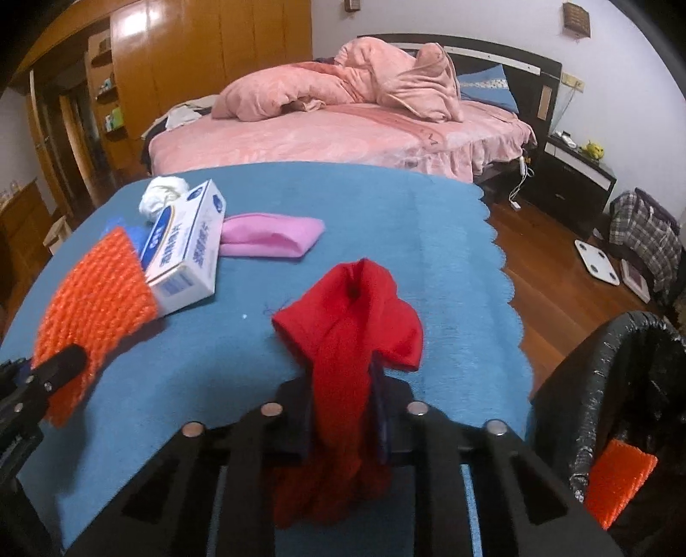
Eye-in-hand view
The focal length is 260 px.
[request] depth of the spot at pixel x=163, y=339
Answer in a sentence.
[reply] The spot at pixel x=163, y=339 appears at a camera distance of 13.9 centimeters.
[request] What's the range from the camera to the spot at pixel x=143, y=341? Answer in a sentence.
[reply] Looking through the camera, the spot at pixel x=143, y=341 is about 13.7 centimeters away.
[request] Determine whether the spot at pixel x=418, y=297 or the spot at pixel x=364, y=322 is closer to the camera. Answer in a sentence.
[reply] For the spot at pixel x=418, y=297 versus the spot at pixel x=364, y=322, closer to the camera is the spot at pixel x=364, y=322.
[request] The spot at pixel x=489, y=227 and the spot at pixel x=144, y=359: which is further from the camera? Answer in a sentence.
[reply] As for the spot at pixel x=489, y=227 and the spot at pixel x=144, y=359, the farther away is the spot at pixel x=489, y=227.
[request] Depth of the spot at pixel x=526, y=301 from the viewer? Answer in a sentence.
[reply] From the viewpoint of this photo, the spot at pixel x=526, y=301 is 81.6 centimeters away.
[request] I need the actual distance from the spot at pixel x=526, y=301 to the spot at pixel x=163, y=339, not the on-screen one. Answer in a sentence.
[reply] The straight-line distance between the spot at pixel x=526, y=301 and the spot at pixel x=163, y=339 is 104.8 centimeters.
